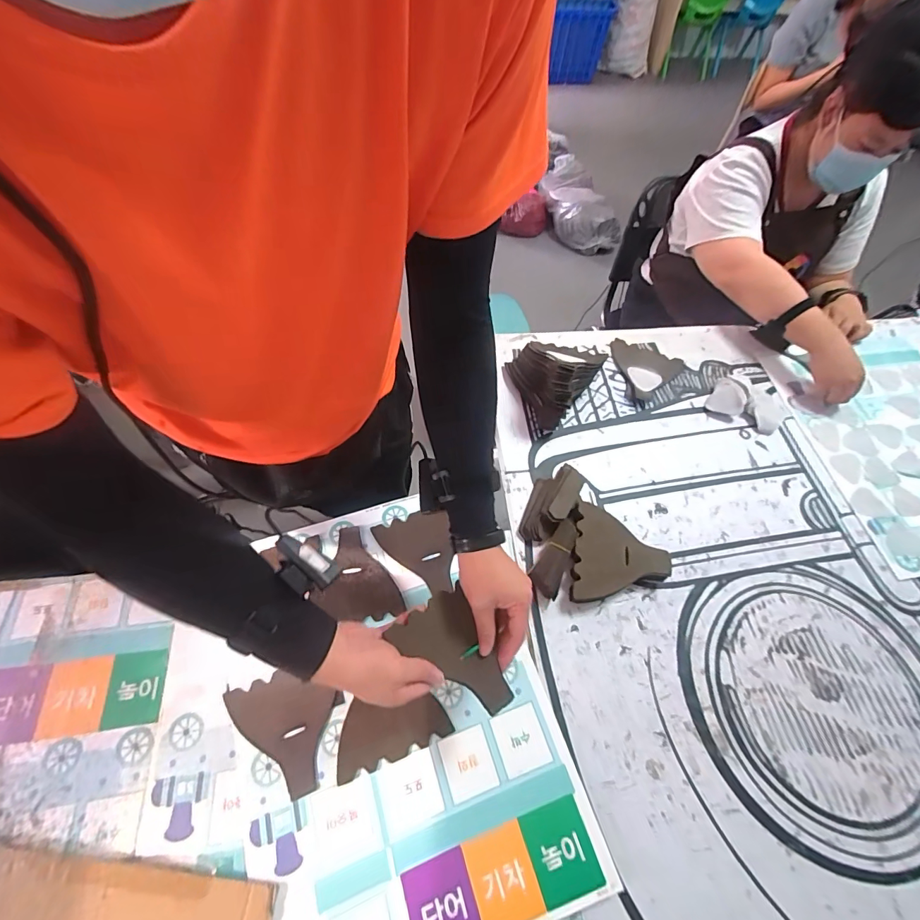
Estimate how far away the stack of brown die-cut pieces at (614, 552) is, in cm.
63.4
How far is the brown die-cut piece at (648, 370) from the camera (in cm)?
83.3
